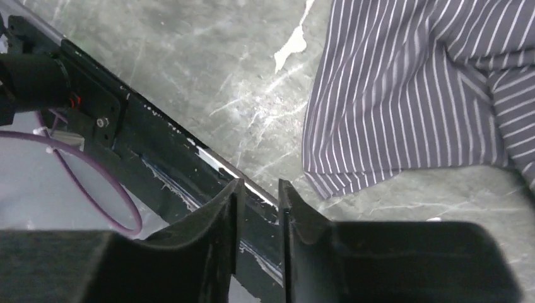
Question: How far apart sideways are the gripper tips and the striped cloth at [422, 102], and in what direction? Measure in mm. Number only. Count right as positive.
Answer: +111

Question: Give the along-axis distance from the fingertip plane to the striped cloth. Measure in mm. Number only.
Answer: 67

